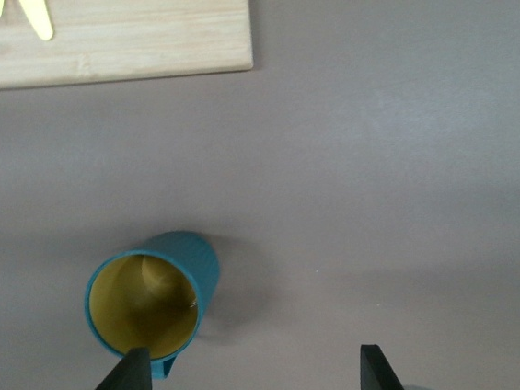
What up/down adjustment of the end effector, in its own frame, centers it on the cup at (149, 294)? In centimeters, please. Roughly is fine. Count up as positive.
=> -3
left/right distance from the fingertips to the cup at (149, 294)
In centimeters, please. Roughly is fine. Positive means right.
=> -11
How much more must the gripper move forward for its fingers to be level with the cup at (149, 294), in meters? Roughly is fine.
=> 0.16
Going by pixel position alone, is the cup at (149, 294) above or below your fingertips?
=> above
